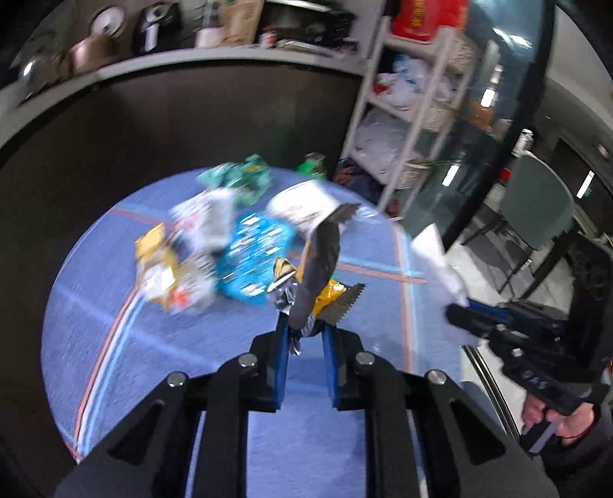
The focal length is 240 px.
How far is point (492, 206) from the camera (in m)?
2.154
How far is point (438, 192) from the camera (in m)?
0.929
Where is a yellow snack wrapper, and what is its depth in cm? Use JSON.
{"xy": [322, 276], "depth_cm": 8.1}
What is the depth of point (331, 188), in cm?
42.7
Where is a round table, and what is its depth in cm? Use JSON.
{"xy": [153, 345], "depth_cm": 19.0}
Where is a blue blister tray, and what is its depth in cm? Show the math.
Position in the image: (253, 253)
Opposite edges: (234, 299), (271, 216)
Span in the image = sqrt((271 - 234)**2 + (299 - 216)**2) = 91 px
Actual span ~ 10.6 cm
Depth = focal length * actual span / span in the image = 240 * 10.6 / 91 = 28.0 cm
